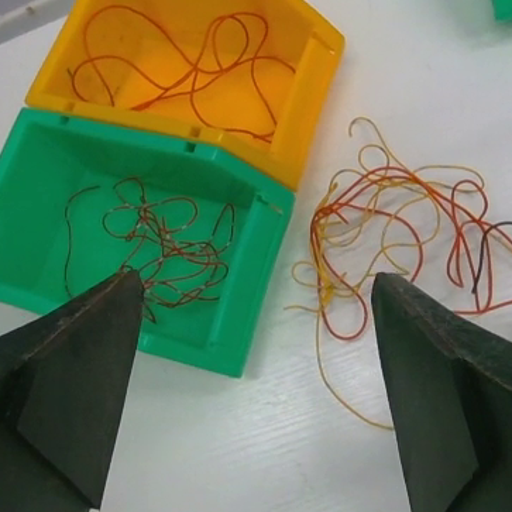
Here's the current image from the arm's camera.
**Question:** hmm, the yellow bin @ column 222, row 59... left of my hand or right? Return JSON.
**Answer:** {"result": "left"}

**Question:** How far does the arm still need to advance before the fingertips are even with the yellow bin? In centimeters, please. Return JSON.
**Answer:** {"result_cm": 28.3}

